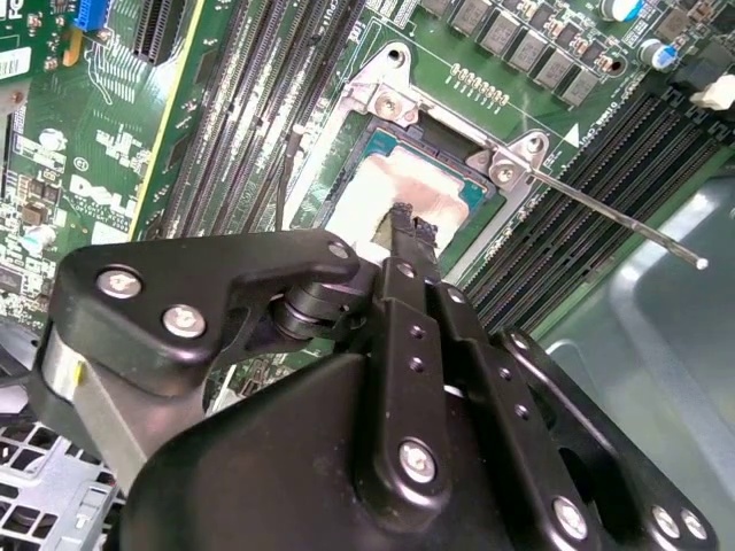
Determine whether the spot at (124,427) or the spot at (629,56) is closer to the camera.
spot at (124,427)

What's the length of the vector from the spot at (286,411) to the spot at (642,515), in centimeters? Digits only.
6.5

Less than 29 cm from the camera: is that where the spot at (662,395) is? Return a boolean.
true

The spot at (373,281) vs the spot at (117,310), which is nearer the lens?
spot at (117,310)

